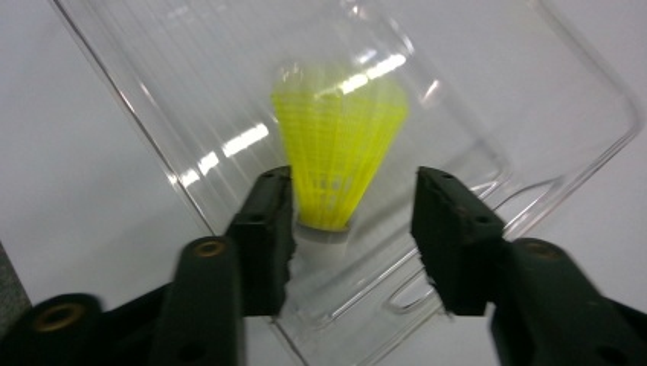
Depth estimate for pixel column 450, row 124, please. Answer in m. 0.202 m
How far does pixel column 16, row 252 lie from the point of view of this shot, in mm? 163 mm
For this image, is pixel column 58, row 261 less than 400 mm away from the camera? yes
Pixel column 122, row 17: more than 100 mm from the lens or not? yes
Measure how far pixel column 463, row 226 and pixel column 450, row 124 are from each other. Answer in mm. 140 mm
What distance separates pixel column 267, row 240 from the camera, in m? 0.079 m
